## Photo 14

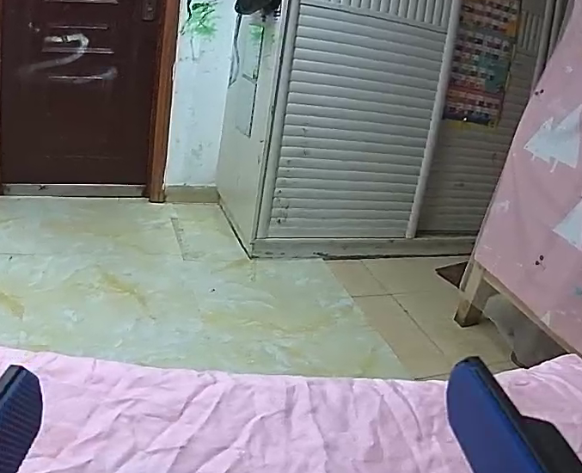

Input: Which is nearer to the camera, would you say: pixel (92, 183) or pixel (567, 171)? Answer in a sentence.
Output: Pixel (92, 183) and pixel (567, 171) differ in depth, and the closer of them is pixel (567, 171).
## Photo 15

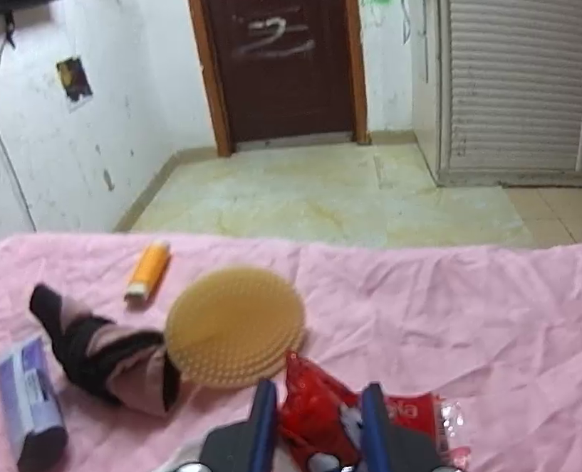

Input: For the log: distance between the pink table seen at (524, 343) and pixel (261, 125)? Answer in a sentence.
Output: As the crow flies, the pink table seen at (524, 343) to pixel (261, 125) is 2.51 m.
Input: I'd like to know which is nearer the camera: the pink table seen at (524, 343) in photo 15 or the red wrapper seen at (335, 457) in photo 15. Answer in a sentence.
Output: The nearer to the camera, of the pink table seen at (524, 343) in photo 15 and the red wrapper seen at (335, 457) in photo 15, is the red wrapper.
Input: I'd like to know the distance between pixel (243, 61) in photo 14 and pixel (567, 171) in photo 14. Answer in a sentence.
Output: Pixel (243, 61) in photo 14 and pixel (567, 171) in photo 14 are 1.37 m apart.
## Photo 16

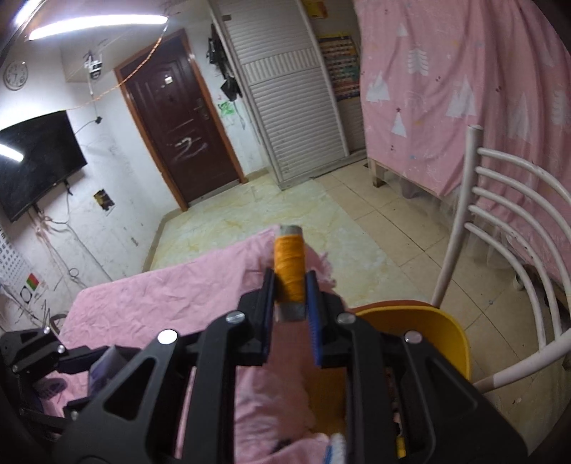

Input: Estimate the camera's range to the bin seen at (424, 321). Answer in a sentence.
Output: Looking through the camera, the bin seen at (424, 321) is about 0.26 m away.
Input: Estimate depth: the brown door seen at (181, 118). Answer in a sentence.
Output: In this image, the depth of the brown door seen at (181, 118) is roughly 2.02 m.
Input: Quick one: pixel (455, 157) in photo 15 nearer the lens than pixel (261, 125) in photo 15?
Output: yes
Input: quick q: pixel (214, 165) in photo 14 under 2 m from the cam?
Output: no
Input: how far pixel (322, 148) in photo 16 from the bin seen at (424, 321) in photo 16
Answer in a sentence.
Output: The segment joining pixel (322, 148) in photo 16 and the bin seen at (424, 321) in photo 16 has a length of 1.93 m.
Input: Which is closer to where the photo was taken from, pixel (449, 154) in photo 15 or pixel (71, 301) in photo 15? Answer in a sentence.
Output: In the comparison between pixel (449, 154) in photo 15 and pixel (71, 301) in photo 15, the closer to the camera is pixel (71, 301) in photo 15.
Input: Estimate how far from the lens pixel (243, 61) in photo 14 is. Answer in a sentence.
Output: Pixel (243, 61) in photo 14 has a depth from the camera of 2.15 m.
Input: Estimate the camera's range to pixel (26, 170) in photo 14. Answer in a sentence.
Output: Measured from the camera, pixel (26, 170) in photo 14 is 2.32 m away.
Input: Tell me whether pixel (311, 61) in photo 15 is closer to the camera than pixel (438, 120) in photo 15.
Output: no
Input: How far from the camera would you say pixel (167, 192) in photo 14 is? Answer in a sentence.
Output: Pixel (167, 192) in photo 14 appears at a camera distance of 2.58 m.
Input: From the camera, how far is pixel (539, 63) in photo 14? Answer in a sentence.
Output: The estimated depth of pixel (539, 63) in photo 14 from the camera is 2.28 m.
